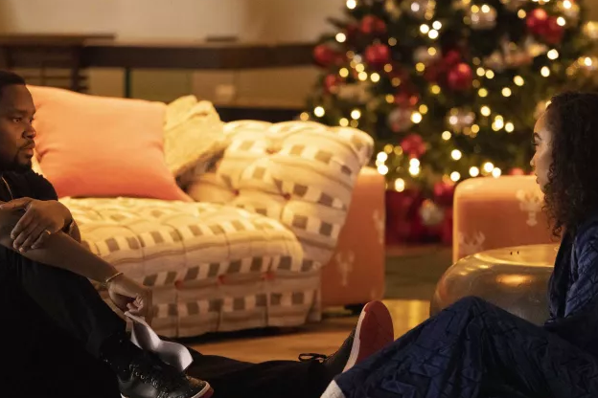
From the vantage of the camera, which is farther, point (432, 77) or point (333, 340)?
point (432, 77)

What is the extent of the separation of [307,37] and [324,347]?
683 cm

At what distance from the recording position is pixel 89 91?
13802mm

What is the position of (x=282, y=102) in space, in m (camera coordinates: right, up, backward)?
(-0.09, 0.52, -13.44)

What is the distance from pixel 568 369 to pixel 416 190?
6592mm

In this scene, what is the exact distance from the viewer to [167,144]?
26.6 ft

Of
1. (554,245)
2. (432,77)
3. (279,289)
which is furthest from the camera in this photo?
(432,77)

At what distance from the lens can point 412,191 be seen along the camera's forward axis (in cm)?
1126

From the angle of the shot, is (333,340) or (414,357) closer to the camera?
(414,357)

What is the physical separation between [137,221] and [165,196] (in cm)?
73

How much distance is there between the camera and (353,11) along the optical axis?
11.2 meters

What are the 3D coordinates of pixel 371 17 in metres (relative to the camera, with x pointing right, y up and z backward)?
(0.32, 0.81, -11.08)

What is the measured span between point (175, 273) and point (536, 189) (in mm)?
1512

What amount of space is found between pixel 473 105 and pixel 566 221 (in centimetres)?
626

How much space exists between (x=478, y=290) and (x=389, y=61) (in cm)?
537

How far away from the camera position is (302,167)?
782 cm

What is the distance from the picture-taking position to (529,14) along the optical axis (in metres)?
10.9

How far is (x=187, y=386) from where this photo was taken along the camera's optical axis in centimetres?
531

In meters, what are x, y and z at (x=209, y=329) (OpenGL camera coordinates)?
(-0.27, -0.39, -7.40)

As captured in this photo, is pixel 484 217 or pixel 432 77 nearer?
pixel 484 217

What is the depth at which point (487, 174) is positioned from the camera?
10906 millimetres

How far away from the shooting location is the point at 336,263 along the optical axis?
821cm

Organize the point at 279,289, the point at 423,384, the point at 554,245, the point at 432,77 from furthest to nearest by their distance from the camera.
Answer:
the point at 432,77, the point at 279,289, the point at 554,245, the point at 423,384
